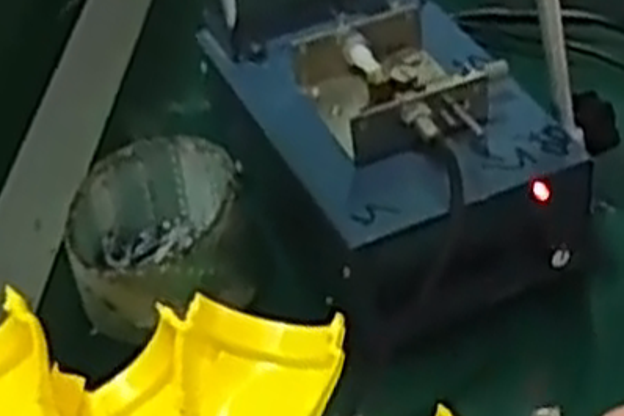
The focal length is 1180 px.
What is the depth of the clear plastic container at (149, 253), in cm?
52.4
